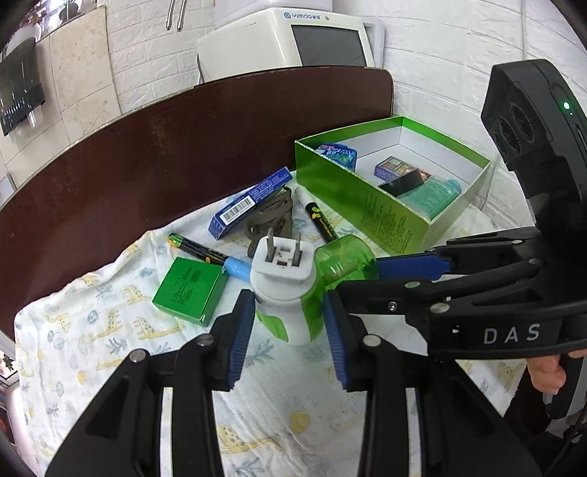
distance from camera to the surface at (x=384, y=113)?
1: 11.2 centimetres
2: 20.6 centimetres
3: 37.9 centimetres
3
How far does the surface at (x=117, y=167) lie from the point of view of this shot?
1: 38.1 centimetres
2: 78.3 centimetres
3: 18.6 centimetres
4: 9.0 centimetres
3
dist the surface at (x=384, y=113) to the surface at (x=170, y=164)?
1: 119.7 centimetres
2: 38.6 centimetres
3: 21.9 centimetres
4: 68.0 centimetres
2
